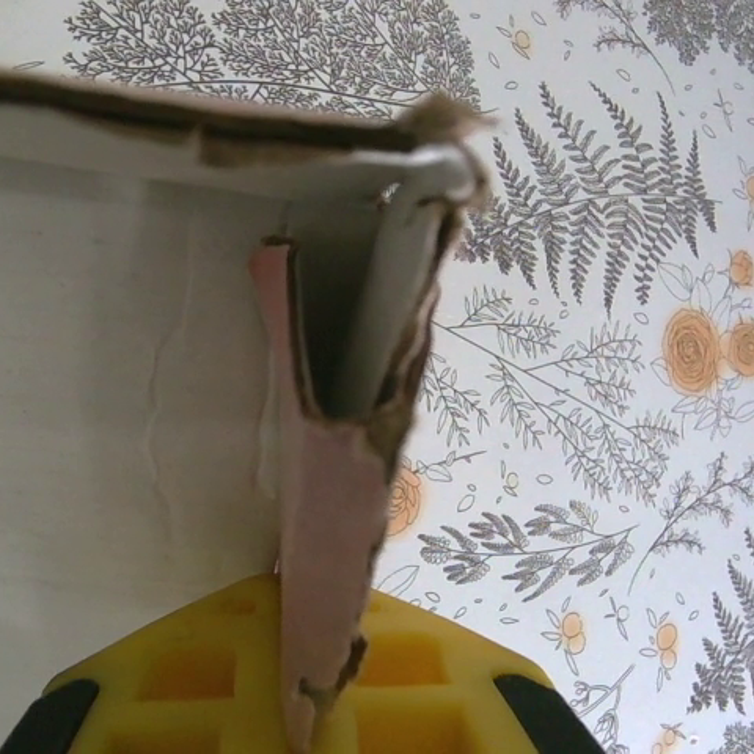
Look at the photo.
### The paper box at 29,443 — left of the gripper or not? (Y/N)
Y

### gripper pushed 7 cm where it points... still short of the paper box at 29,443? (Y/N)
N

